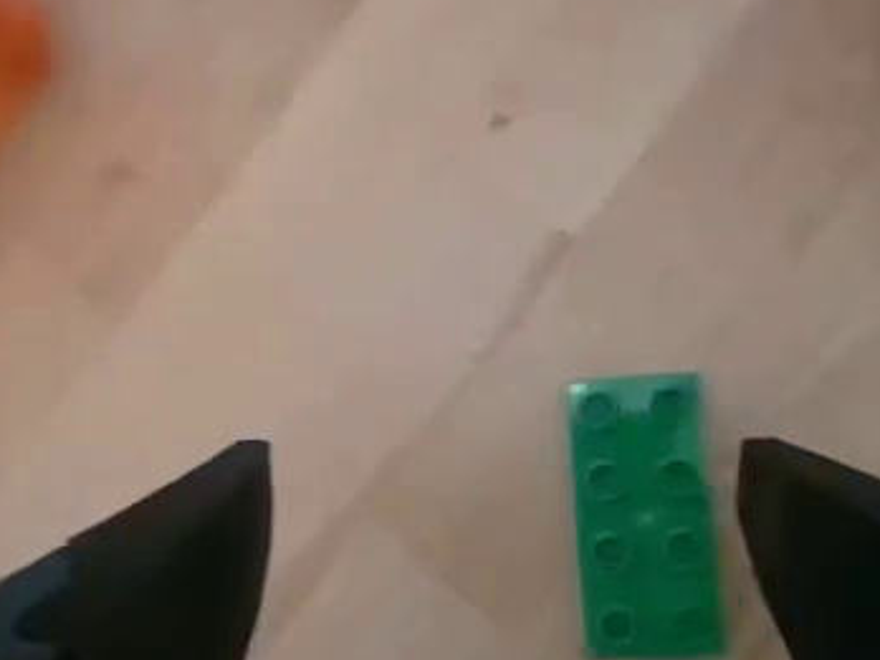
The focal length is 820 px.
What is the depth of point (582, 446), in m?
0.191
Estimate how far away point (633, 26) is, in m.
0.223
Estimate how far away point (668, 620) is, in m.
0.182
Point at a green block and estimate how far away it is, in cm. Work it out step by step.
Position in the image: (643, 514)
Endpoints: (576, 524), (712, 514)
Size in the image = sqrt((712 - 576)**2 + (524 - 514)**2) = 136 px
True size ~ 3.0 cm
Distance from the camera = focal length * true size / size in the image = 820 * 3.0 / 136 = 18.1 cm
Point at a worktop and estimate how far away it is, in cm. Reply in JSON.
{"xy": [873, 132], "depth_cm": 20.7}
